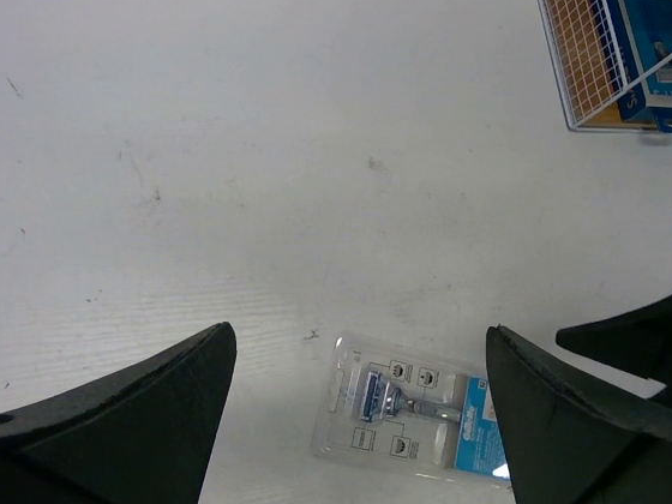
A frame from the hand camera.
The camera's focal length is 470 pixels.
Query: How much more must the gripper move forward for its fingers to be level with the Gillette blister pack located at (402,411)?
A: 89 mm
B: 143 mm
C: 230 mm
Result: A
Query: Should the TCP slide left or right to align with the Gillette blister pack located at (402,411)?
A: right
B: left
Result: A
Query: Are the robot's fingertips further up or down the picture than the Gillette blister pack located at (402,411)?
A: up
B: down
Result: A
